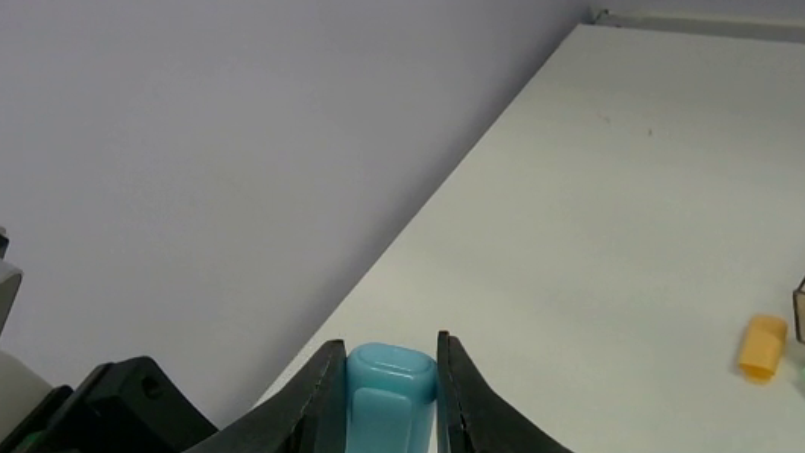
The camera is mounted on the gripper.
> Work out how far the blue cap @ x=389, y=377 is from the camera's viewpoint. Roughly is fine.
about 14 cm
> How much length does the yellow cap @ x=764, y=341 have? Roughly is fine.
about 5 cm
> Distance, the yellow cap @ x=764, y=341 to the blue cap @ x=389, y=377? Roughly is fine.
about 35 cm
